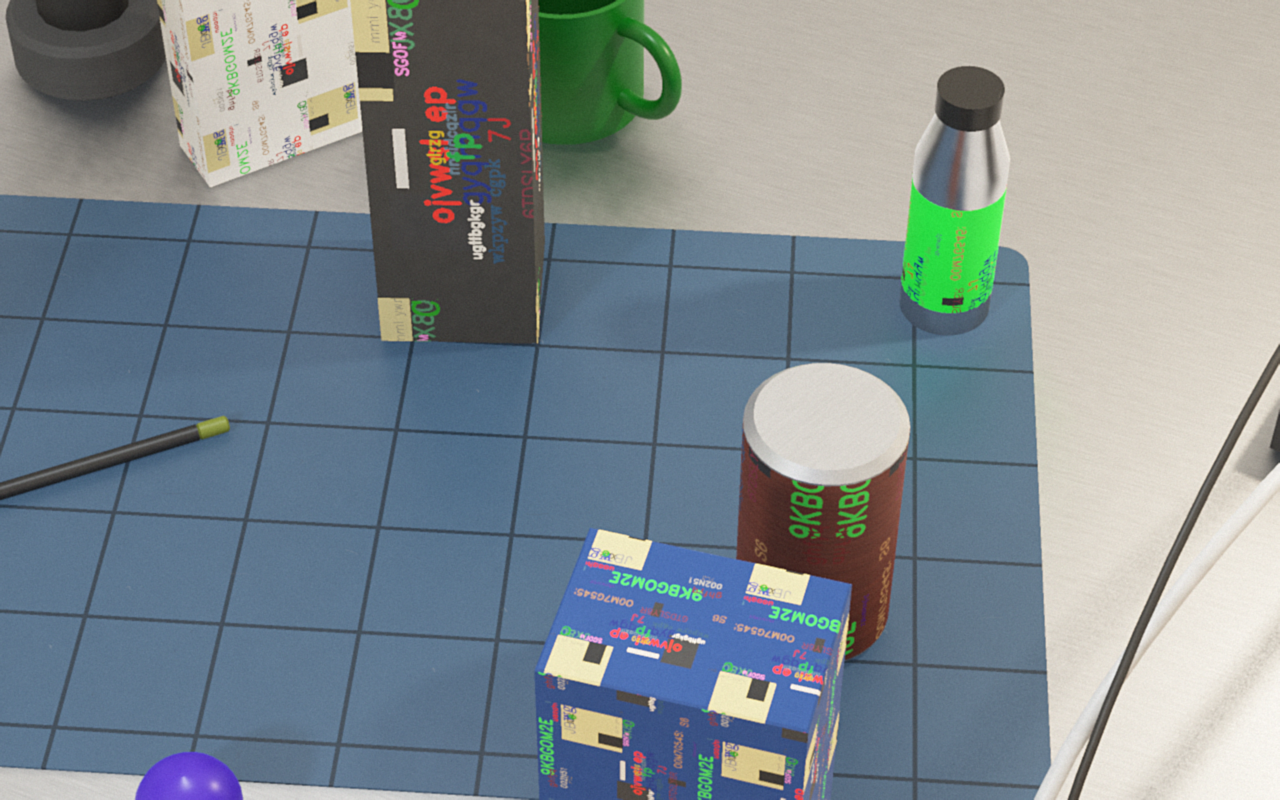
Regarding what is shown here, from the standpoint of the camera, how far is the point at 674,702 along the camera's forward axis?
882 millimetres

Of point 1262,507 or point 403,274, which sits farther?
point 403,274

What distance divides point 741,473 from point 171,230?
374mm

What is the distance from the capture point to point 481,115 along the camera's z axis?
1.141 meters

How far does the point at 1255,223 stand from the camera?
1.304m

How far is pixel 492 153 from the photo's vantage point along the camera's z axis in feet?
3.793

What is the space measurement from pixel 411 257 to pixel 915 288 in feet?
0.773

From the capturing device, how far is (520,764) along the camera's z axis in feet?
3.528

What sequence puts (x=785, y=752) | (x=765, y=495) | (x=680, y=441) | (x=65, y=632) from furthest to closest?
(x=680, y=441), (x=65, y=632), (x=765, y=495), (x=785, y=752)

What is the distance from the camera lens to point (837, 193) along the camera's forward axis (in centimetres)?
131.8

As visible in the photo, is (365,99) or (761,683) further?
(365,99)

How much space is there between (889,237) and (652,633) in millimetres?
441

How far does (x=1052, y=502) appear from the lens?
117.7cm

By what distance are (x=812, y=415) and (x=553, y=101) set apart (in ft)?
1.111

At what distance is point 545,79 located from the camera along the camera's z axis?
51.69 inches

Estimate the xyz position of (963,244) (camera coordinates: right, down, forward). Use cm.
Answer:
(14.8, -7.1, 120.5)

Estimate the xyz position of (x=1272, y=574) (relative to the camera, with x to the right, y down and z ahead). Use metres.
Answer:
(0.275, 0.076, 1.149)
